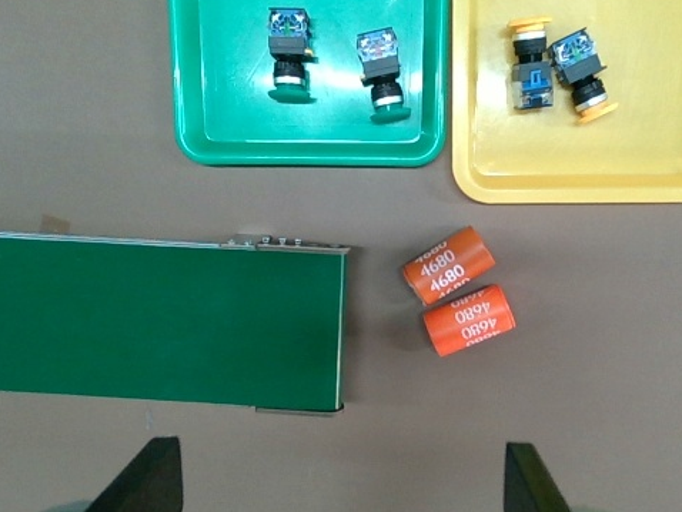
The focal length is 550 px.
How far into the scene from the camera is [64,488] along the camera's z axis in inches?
25.35

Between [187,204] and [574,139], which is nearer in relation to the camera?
[574,139]

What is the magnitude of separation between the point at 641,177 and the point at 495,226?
5.75 inches

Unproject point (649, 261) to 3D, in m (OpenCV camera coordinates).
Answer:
(0.310, 0.006, 0.531)

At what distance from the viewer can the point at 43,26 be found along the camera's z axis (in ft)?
1.80

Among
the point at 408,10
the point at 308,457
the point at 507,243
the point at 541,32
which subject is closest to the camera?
the point at 541,32

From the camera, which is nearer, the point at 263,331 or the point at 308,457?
the point at 263,331

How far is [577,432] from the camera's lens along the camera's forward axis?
573mm

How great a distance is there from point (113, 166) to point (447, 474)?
47.6 centimetres

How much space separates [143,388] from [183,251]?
0.14 m

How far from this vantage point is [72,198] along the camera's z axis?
578 millimetres

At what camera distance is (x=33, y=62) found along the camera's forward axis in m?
0.56

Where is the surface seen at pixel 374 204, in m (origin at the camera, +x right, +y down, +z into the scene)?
(0.034, -0.051, 0.549)

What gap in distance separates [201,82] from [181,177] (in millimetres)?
95

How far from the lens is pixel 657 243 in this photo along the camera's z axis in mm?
526

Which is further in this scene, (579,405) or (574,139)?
(579,405)

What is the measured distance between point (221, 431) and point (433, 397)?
23.3 cm

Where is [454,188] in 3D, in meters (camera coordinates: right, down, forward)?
(0.112, -0.066, 0.538)

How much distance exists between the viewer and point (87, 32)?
0.55m

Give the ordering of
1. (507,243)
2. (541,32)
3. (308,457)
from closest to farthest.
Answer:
(541,32) → (507,243) → (308,457)

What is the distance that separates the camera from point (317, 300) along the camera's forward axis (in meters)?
0.50

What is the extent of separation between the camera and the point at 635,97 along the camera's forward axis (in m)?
0.50

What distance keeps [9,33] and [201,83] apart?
192mm
